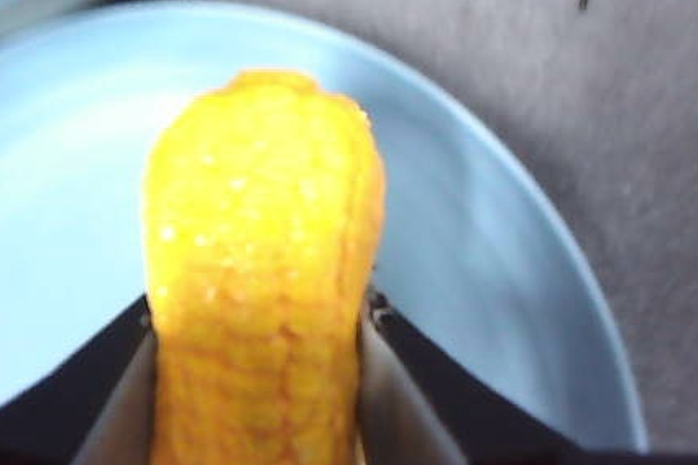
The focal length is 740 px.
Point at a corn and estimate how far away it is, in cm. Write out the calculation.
Pixel: (266, 179)
Endpoints: (151, 316), (357, 316)
Span in pixels = 357 - 151 = 206 px
True span ≈ 3.1 cm
Depth = focal length × true span / span in pixels = 740 × 3.1 / 206 = 11.1 cm
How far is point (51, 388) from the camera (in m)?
0.093
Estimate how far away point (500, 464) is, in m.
0.076
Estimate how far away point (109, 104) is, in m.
0.191
